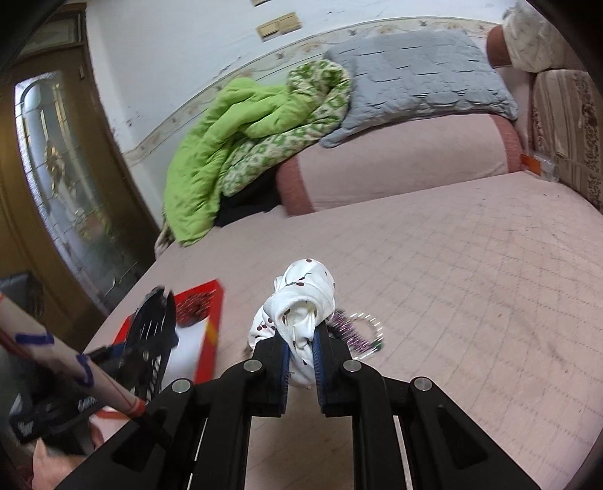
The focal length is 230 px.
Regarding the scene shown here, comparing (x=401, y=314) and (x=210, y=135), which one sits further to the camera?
(x=210, y=135)

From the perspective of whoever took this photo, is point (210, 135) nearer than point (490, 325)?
No

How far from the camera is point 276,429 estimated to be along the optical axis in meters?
0.179

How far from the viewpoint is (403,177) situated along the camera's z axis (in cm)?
54.7

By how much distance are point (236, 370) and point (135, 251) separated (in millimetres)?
1283

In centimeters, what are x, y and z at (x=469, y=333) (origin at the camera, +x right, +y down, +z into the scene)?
(18.4, 7.8, 18.8)

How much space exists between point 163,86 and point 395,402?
135.6 cm

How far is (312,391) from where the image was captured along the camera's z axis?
0.209m

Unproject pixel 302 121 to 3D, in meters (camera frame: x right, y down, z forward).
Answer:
(0.015, -0.407, 0.592)

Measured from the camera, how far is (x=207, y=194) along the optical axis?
74.8 centimetres

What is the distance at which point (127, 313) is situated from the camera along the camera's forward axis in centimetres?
51.7

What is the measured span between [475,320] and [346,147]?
1.761 feet

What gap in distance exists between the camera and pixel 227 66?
692 millimetres

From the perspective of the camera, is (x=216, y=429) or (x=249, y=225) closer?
(x=216, y=429)

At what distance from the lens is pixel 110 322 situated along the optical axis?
0.525 meters

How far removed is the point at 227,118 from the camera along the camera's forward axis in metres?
0.638

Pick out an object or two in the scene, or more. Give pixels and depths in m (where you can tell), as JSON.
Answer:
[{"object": "wooden door", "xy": [49, 170]}, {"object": "box", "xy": [209, 328], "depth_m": 0.307}]

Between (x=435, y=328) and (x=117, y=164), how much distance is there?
1.481 meters
